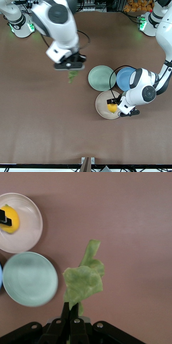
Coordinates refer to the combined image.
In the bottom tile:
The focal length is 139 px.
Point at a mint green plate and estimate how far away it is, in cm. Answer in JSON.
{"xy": [29, 279], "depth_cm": 50.1}
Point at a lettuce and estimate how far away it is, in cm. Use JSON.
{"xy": [83, 279], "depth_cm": 14.1}
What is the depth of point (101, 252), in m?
0.480
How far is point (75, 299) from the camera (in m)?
0.141
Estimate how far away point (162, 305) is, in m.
0.496
